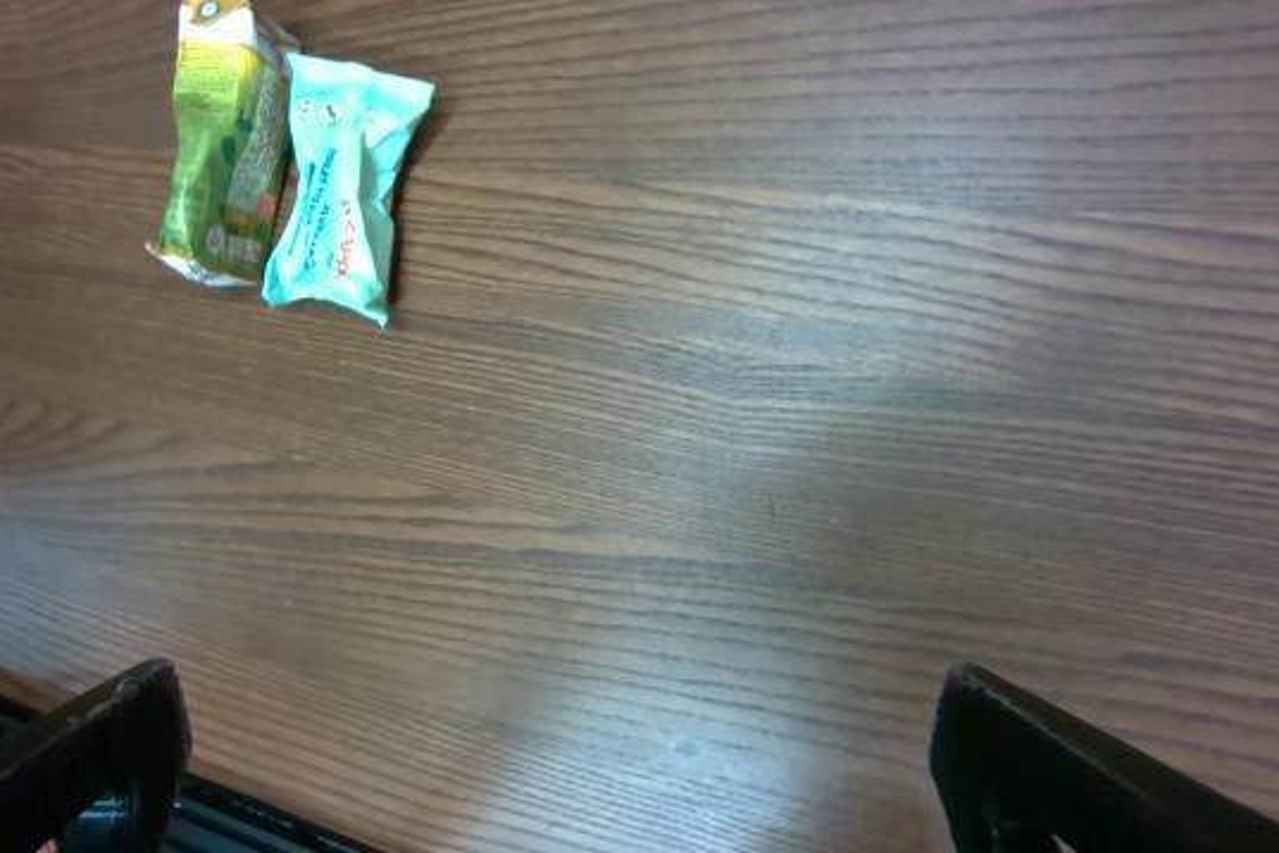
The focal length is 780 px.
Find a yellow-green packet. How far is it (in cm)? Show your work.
Location: (236, 44)
Edge pixels: (180, 134), (286, 148)
Apparent size = √((286 - 180)² + (148 - 134)²) = 107 px
Physical size ≈ 5.0 cm
Depth = focal length × physical size / apparent size = 780 × 5.0 / 107 = 36.4 cm
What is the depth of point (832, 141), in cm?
33.0
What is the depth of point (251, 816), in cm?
44.2
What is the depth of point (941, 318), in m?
0.319
